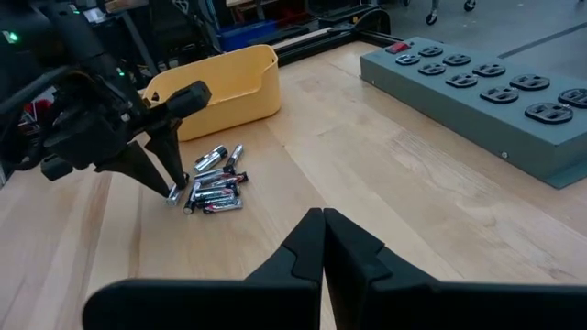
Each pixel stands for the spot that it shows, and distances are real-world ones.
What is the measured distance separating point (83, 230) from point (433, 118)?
0.438 m

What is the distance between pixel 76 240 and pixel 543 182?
47.4 centimetres

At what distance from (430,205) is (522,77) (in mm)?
190

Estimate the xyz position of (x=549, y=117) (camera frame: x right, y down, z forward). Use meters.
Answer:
(0.224, -0.044, 0.260)

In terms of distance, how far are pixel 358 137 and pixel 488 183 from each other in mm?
154

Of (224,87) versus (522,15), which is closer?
(224,87)

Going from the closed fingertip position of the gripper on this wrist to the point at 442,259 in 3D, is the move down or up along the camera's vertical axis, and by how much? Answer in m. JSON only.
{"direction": "down", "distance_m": 0.051}

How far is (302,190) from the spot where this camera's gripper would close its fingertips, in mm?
210

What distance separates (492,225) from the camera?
239 mm

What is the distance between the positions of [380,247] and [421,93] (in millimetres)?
348

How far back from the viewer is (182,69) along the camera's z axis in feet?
1.624

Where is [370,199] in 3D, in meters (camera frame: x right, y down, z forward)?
(0.072, 0.031, 0.289)

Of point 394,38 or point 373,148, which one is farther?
point 394,38

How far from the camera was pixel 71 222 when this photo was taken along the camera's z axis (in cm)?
36.0

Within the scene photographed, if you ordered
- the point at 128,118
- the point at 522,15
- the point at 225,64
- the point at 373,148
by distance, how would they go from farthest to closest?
1. the point at 522,15
2. the point at 225,64
3. the point at 373,148
4. the point at 128,118

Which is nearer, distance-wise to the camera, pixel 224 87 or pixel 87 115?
pixel 87 115

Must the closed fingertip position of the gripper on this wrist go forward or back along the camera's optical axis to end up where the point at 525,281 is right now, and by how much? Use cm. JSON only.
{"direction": "forward", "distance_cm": 9.2}

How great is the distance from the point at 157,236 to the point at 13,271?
158mm

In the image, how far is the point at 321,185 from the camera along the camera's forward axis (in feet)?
1.049

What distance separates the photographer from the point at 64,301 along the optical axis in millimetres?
268

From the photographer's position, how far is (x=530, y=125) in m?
0.263

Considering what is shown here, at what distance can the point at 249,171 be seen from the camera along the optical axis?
367mm

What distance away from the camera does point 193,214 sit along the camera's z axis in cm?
32.6

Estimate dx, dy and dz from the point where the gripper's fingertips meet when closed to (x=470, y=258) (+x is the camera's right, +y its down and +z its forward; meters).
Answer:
(0.121, 0.050, 0.112)

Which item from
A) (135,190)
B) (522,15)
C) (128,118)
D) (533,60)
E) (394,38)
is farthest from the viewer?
(522,15)

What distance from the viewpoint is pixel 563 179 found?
0.254 metres

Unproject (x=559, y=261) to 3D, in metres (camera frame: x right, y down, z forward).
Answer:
(0.184, 0.065, 0.206)
